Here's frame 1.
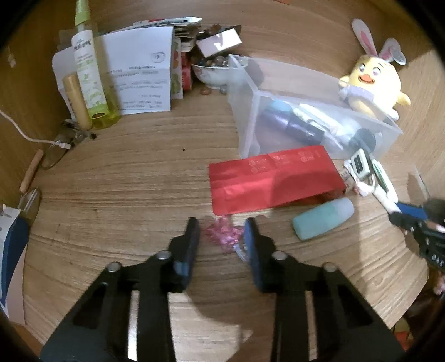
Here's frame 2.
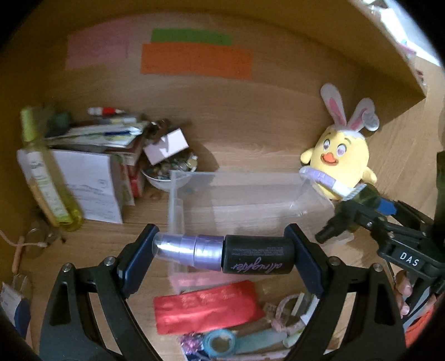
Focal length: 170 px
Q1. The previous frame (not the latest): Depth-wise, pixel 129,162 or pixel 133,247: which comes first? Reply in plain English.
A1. Closer: pixel 133,247

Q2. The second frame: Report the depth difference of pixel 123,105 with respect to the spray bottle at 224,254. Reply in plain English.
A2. 0.177 metres farther.

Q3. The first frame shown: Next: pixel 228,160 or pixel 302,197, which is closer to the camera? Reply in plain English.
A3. It's pixel 302,197.

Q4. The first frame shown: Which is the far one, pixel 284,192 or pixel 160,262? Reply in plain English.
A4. Pixel 284,192 is the farther one.

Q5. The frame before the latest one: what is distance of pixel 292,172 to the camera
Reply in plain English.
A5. It's 0.146 metres away.

